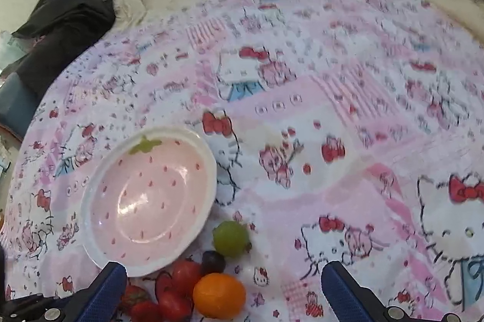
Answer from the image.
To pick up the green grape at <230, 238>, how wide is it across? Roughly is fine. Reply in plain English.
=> It's about 3 centimetres across.
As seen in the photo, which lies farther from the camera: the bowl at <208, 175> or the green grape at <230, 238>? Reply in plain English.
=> The bowl is further away.
